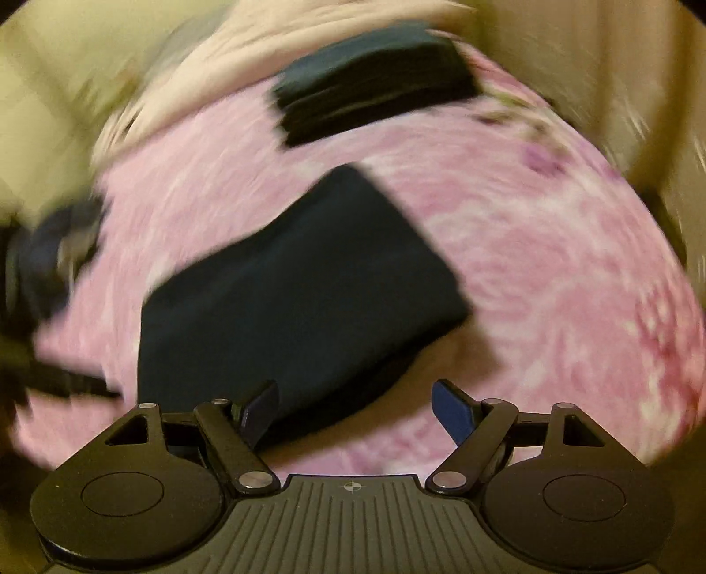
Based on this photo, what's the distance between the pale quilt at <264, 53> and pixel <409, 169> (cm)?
81.5
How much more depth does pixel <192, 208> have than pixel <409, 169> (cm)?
16.0
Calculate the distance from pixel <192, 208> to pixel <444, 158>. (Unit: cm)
41.5
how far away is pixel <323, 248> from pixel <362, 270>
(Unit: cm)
4.1
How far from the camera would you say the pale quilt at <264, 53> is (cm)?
76.2
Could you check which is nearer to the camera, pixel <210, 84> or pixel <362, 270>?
pixel <362, 270>
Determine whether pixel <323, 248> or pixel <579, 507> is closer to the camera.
pixel <579, 507>
